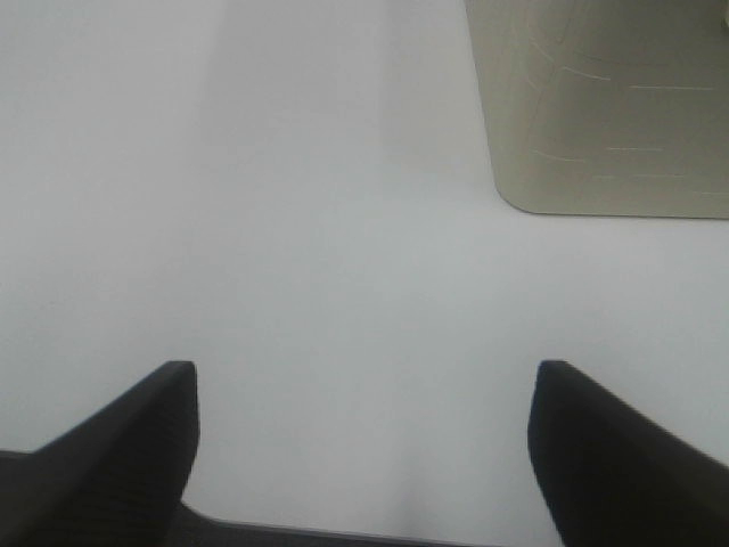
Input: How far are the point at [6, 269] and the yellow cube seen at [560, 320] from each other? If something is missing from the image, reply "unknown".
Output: unknown
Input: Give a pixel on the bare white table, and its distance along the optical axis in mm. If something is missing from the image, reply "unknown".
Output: [285, 228], 415mm
